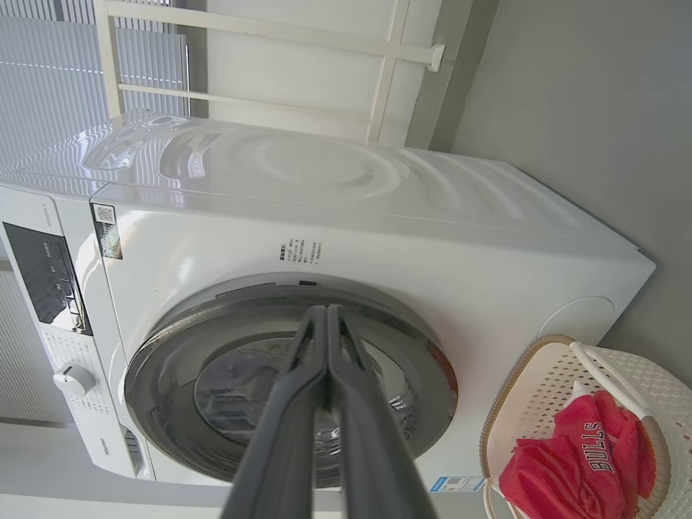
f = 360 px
Question: From the camera's point of view, which is nearer: the spot at (5, 210) or the spot at (129, 33)?
Answer: The spot at (5, 210).

Question: how much further back is the spot at (5, 81) compared to the spot at (308, 144)
Roughly is fine.
Answer: About 380 mm.

Question: Figure out whether the spot at (243, 107) or the spot at (543, 303) is nearer the camera.
Answer: The spot at (543, 303).

Question: Let me check the distance from the spot at (129, 33) to the spot at (5, 81). Roughly is fine.
Answer: About 434 mm.

Question: So how far away from us is the spot at (398, 95) in this picture? Roughly is fine.
Answer: About 1185 mm.

Question: Distance, the spot at (308, 144) to the spot at (398, 95)? Roughly is fine.
Answer: About 741 mm.

Question: In three-dimensional space, how far apart are the spot at (5, 210) and the spot at (543, 303)? Roughly is fine.
Answer: About 664 mm.

